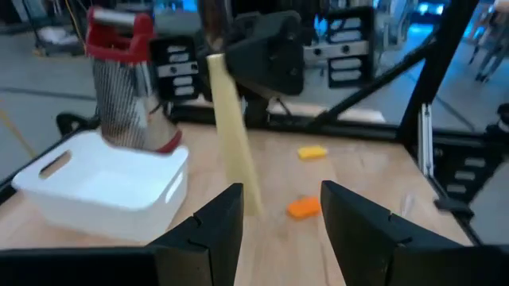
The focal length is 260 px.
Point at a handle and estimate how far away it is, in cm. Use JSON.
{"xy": [233, 131], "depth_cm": 14.7}
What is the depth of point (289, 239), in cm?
37.2
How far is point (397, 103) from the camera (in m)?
2.67
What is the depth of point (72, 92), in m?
2.73
